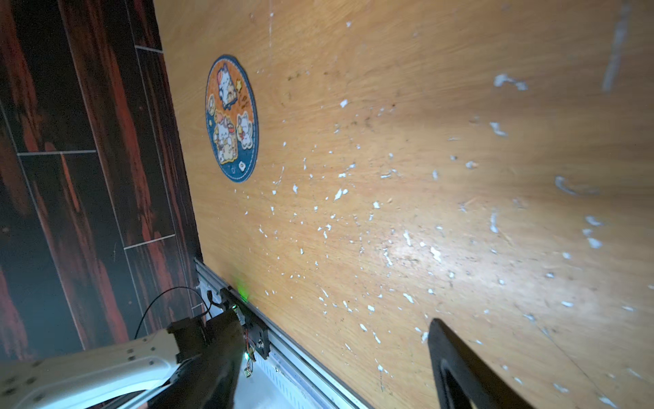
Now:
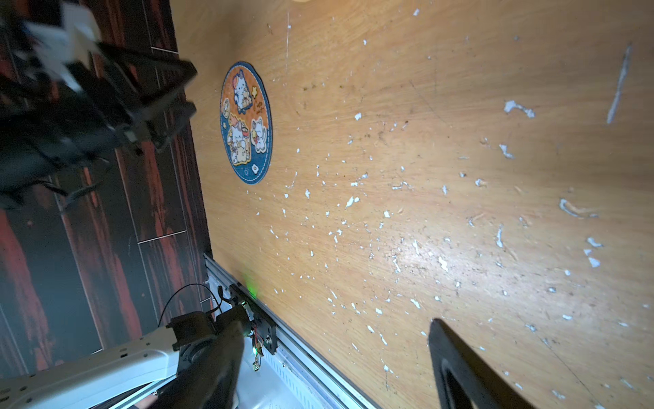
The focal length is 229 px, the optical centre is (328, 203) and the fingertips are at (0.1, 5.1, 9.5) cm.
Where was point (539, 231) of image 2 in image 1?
[534, 213]
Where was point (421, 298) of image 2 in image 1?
[414, 292]
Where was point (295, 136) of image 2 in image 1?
[281, 129]
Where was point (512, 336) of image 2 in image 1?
[510, 327]
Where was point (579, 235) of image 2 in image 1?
[577, 215]
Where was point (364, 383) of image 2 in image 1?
[359, 385]
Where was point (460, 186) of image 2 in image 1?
[450, 170]
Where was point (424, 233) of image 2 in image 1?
[415, 223]
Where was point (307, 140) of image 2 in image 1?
[293, 132]
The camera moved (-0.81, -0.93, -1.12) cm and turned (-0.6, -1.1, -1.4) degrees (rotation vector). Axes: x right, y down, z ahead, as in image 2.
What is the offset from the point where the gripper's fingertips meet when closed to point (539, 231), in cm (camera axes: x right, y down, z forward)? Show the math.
In image 1: (534, 213)
Lens distortion: small
Corrected for the turn = (534, 213) rotated by (0.6, 1.1, 1.4) degrees = (542, 216)
Shift in y = 216 − 231 = -15 px
Pixels from centre = 216 − 203 = 13 px
Depth = (focal length × move down − pixels from centre × move ahead) / shift = (229 × (-0.93) − 13 × (-1.12)) / (-15) = (-212.97 − (-14.56)) / (-15) = -198.41 / (-15) = 13.2 cm
Right of the camera = (x − centre x) × depth / focal length = (539 − 328) × 13.2 / 229 = 12.2 cm
Down from the camera = (y − centre y) × depth / focal length = (231 − 203) × 13.2 / 229 = 1.6 cm
Offset = (right, down, depth) − fingertips = (12.2, 1.6, 13.2) − (0.1, 5.1, 9.5) = (12.1, -3.5, 3.7) cm
Between the fingers? no
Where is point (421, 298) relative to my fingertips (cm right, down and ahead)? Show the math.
In image 1: (414, 292)
Lens distortion: small
Corrected for the turn = (414, 292) rotated by (0.6, 1.1, 1.4) degrees = (417, 292)
Shift in y = 292 − 298 = -6 px, too small to triangulate
Depth by eye ≈ 20.4 cm
Right of the camera ≈ 8.3 cm
Down from the camera ≈ 7.9 cm
Offset = (right, down, depth) − fingertips = (8.3, 7.9, 20.4) − (0.1, 5.1, 9.5) = (8.2, 2.8, 10.9) cm
Between the fingers? no
